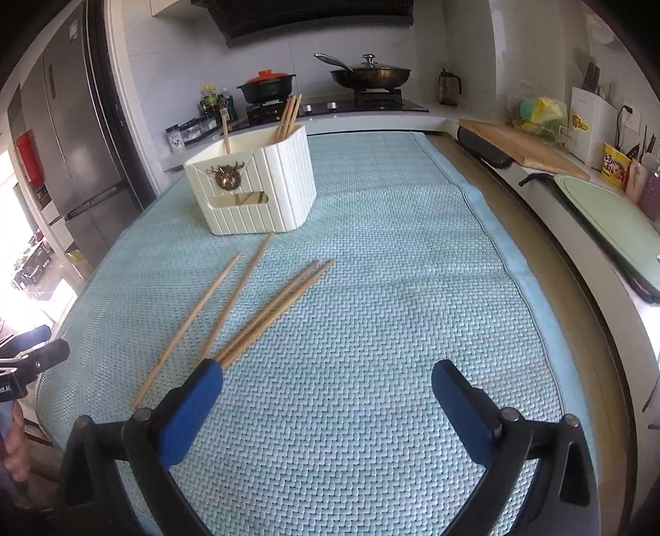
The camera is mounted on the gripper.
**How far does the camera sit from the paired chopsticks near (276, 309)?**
About 24.6 cm

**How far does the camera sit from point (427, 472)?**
About 13.0 cm

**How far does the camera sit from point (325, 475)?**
About 14.1 cm

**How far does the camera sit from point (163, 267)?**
About 33.8 cm

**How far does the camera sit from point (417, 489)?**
About 12.3 cm

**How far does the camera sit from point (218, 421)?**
About 17.6 cm

